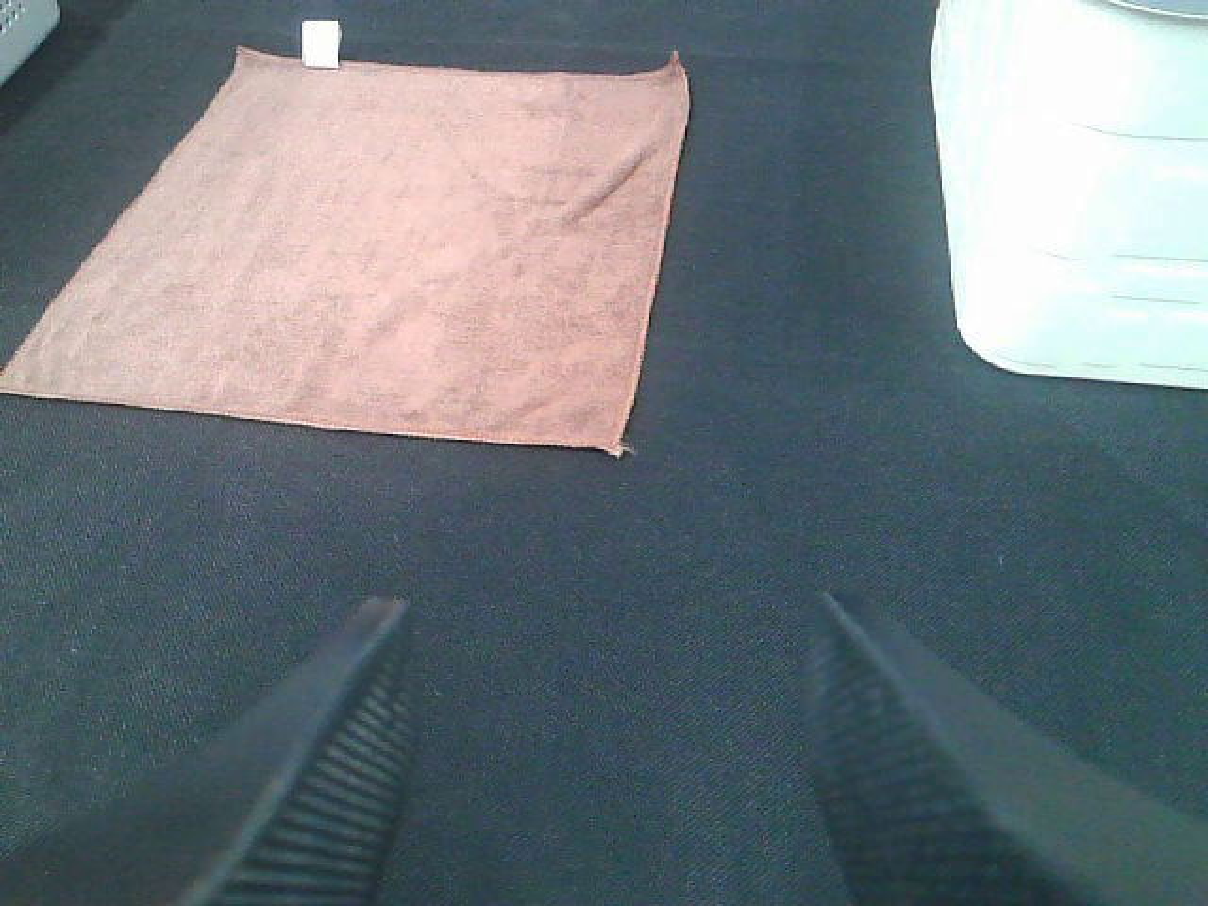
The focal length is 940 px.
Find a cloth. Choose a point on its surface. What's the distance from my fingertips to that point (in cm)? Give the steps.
Where the fingertips would meet: at (606, 665), depth: about 12.0 cm
Cloth: at (387, 250), depth: about 55.0 cm
Forward = object depth - fingertip depth = 55.0 - 12.0 = 43.0 cm
Right of the fingertips: about -12.6 cm
Down from the fingertips: about -13.0 cm
Distance = sqrt(forward^2 + right^2 + down^2) = sqrt(43.0^2 + (-12.6)^2 + (-13.0)^2) = 46.7 cm
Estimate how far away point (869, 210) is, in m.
0.56
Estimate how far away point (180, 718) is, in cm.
37.2
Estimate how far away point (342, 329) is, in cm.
50.9
